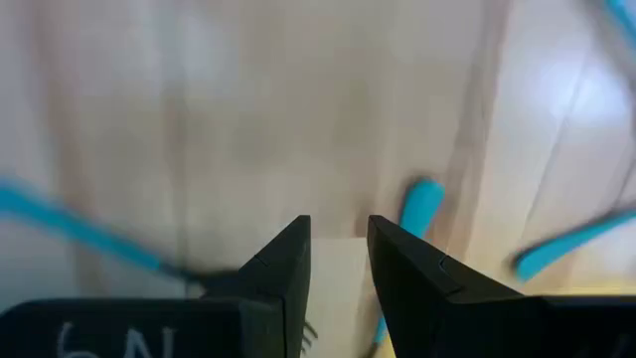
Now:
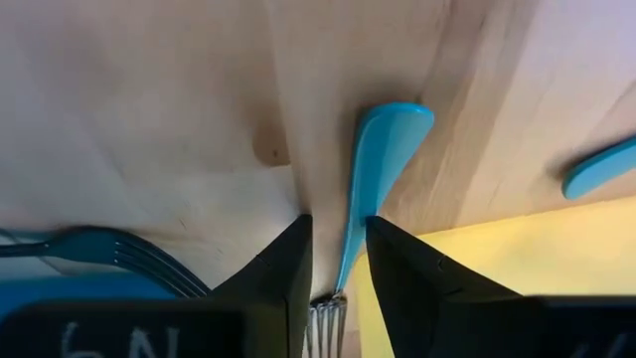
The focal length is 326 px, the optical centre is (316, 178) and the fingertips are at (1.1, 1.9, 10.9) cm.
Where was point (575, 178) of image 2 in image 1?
[522, 262]
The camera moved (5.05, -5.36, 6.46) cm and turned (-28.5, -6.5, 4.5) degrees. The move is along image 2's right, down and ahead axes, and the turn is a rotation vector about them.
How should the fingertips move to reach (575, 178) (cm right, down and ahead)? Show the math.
Same point in image 1: (522, 262)
Lens distortion: small
With the camera's turn undone = (522, 262) rotated by (28.5, 6.5, -4.5) degrees = (581, 77)
Parallax in y = 77 - 178 = -101 px
Pixels from centre = 77 - 178 = -101 px
Depth = (focal length * move down - pixels from centre * move ahead) / parallax = (326 * (-5.36) - (-101) * 6.46) / (-101) = (-1747.36 - (-652.46)) / (-101) = -1094.9 / (-101) = 10.8 cm
Right of the camera = (x - centre x) * depth / focal length = (575 - 316) * 10.8 / 326 = 8.6 cm
Down from the camera = (y - centre y) * depth / focal length = (178 - 178) * 10.8 / 326 = 0.0 cm
From the fingertips = (right, down, depth) - fingertips = (8.6, 0.0, 10.8) - (1.1, 1.9, 10.9) = (7.5, -1.9, -0.1) cm
Between the fingers? no
